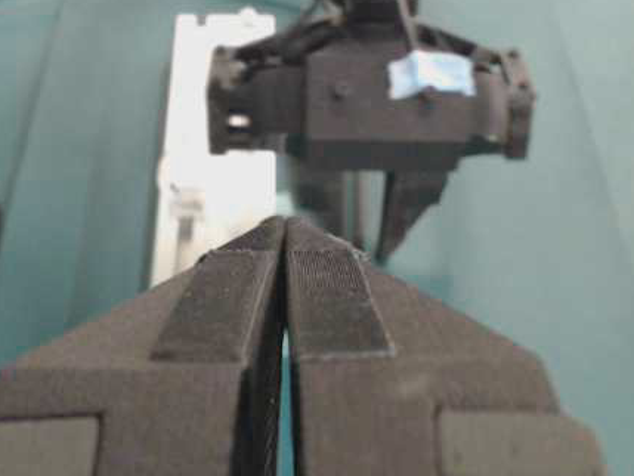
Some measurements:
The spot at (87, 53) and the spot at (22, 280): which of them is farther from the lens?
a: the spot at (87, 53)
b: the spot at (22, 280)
a

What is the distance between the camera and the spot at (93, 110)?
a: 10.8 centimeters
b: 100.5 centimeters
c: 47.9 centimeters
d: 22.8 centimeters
c

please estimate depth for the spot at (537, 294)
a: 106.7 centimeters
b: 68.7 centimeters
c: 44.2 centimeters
c

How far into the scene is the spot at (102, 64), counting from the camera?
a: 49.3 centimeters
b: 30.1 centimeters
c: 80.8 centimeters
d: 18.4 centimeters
a

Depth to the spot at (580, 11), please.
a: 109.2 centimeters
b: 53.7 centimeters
b

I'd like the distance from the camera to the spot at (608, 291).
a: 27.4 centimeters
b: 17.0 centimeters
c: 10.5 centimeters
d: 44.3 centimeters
d

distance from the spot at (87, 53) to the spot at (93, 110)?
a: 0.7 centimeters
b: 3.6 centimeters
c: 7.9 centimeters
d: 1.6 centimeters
b

